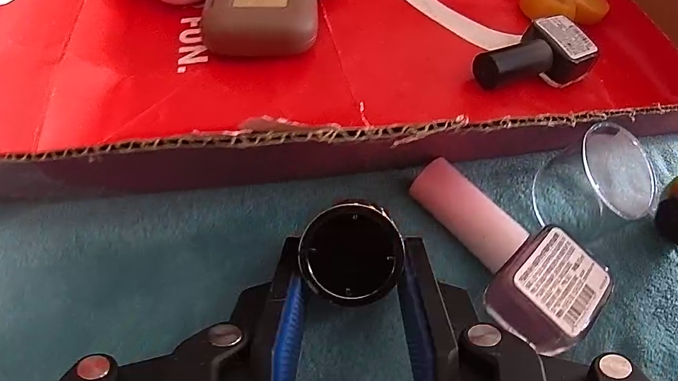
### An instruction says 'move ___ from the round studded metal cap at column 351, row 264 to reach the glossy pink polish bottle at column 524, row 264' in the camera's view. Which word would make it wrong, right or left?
left

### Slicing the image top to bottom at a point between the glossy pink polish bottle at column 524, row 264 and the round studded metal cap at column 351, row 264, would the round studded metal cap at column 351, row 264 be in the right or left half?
left

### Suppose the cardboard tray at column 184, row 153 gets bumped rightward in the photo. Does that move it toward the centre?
yes

